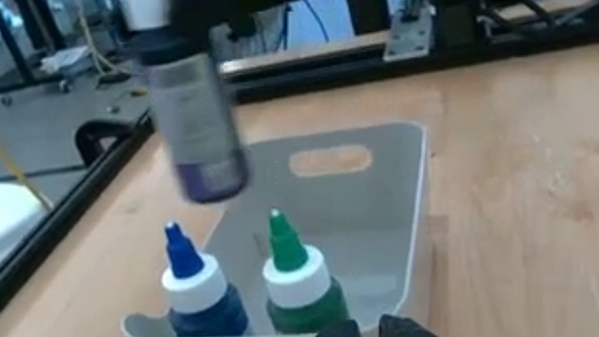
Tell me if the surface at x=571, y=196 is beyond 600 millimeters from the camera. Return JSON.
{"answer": false}
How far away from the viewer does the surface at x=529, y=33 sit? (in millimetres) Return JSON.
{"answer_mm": 689}
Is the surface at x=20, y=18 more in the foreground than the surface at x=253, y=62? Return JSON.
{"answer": false}
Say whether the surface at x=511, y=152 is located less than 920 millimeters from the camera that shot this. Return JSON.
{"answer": true}
